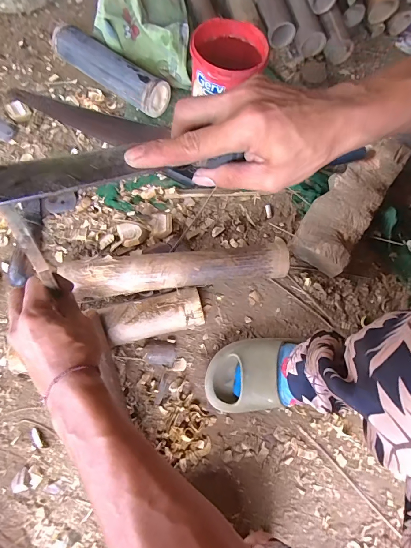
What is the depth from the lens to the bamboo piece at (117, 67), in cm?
70.3
